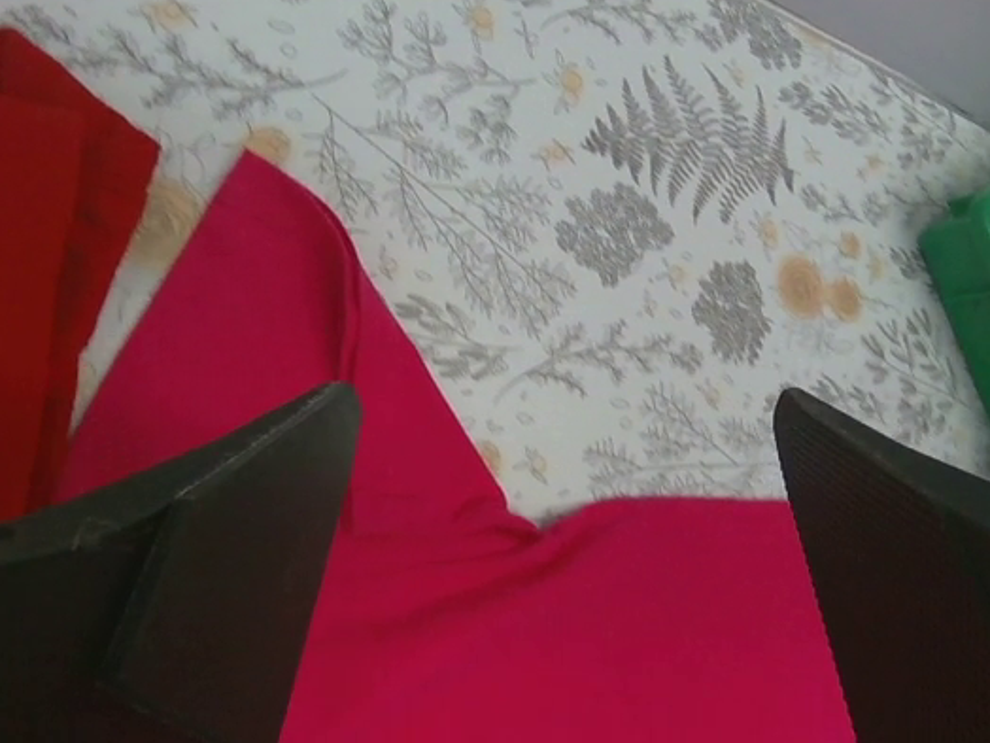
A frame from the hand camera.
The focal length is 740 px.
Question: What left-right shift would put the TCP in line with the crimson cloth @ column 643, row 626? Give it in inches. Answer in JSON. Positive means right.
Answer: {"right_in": 1.6}

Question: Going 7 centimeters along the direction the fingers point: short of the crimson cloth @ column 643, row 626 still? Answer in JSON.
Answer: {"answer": false}

